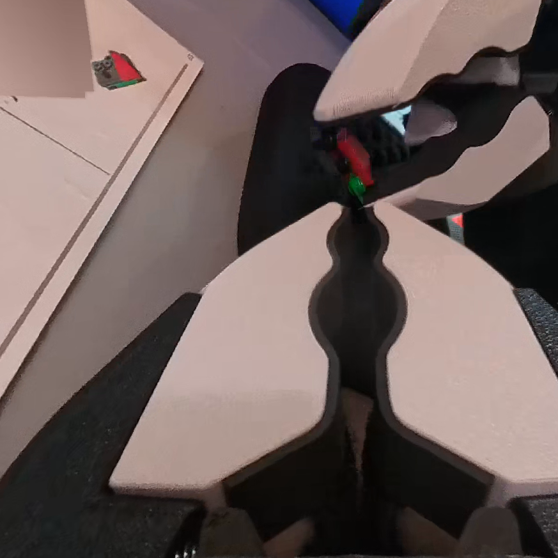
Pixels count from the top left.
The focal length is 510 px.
From the camera, how far is the spot at pixel <2, 439>?
A) 8 inches
B) 13 inches
C) 5 inches
C
How far are the spot at pixel <535, 85> and the spot at pixel <521, 321> from each other?
A) 8 inches
B) 5 inches
B
I need to know which is nearer the camera, the spot at pixel <247, 286> or the spot at pixel <535, 85>.
A) the spot at pixel <247, 286>
B) the spot at pixel <535, 85>
A
